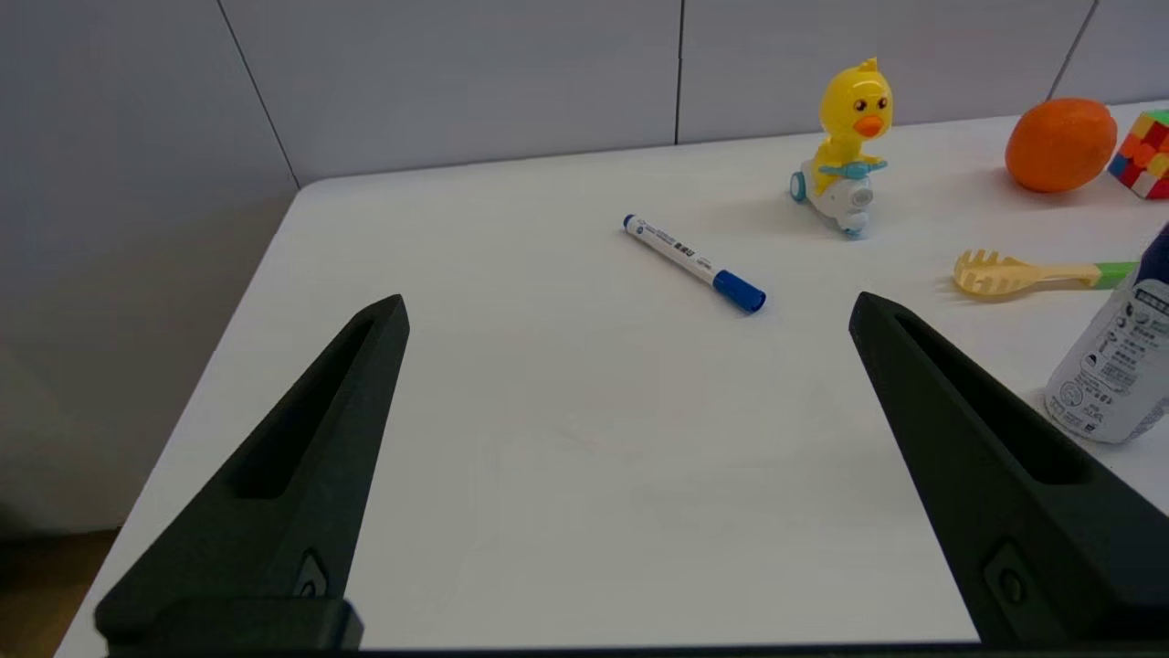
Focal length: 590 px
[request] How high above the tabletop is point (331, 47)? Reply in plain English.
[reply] It's 0.13 m up.
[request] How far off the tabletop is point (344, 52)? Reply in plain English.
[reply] It's 0.12 m up.
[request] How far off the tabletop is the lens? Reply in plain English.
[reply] The camera is at 0.29 m.
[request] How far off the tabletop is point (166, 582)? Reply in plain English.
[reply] It's 0.23 m up.
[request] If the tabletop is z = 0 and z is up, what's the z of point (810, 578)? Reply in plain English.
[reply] It's 0.00 m up.
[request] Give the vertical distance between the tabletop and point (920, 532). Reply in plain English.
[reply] It's 0.00 m up.
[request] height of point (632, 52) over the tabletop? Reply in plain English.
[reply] It's 0.10 m up.
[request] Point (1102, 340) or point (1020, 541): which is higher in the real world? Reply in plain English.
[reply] Point (1020, 541) is higher.
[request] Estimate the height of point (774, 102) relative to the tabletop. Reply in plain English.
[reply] It's 0.03 m up.
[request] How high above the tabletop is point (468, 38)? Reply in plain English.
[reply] It's 0.12 m up.
